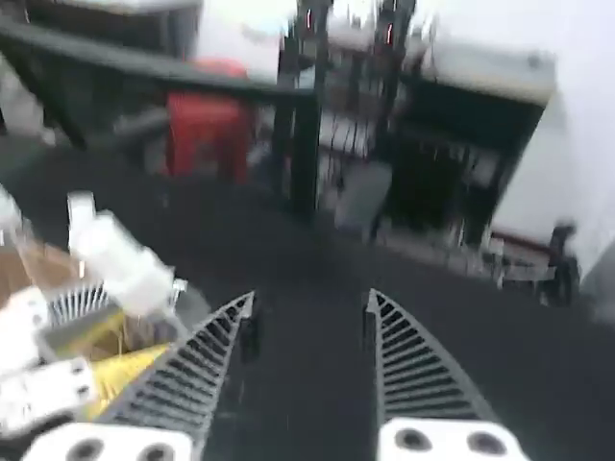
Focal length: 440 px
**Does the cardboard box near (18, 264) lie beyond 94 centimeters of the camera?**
no

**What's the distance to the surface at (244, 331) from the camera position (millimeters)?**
about 111 millimeters

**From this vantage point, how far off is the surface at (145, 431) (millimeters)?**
about 77 millimeters

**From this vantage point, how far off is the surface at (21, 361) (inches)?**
about 14.2 inches

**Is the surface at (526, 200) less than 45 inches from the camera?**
no

